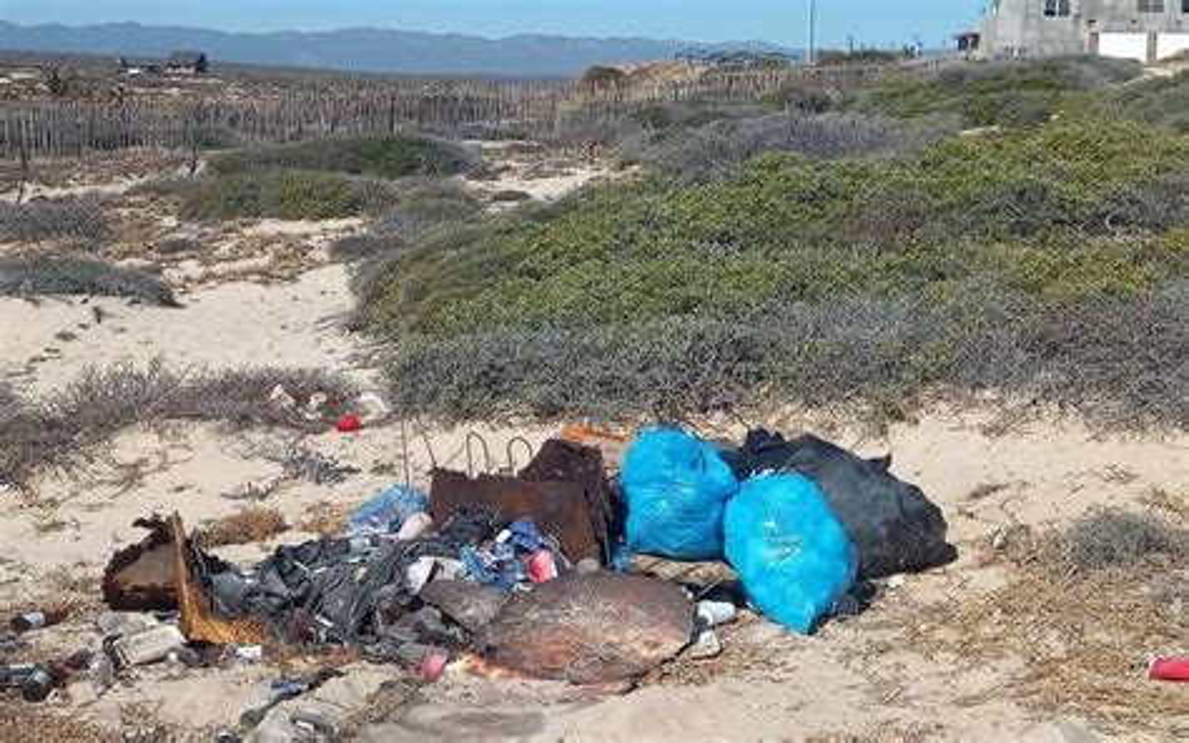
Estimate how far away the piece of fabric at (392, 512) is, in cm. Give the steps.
Opposite edges: (350, 534), (421, 489)
True size: about 38.9 cm
Size in the image = sqrt((421 - 350)^2 + (534 - 489)^2) = 84 px
Focal length: about 1520 px
Distance = focal length * true size / size in the image = 1520 * 38.9 / 84 = 703.9 cm
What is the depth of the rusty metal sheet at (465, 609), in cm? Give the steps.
Opposite edges: (433, 581), (492, 619)
True size: about 27.8 cm
Size in the image = sqrt((492 - 433)^2 + (619 - 581)^2) = 70 px
Distance = focal length * true size / size in the image = 1520 * 27.8 / 70 = 603.7 cm
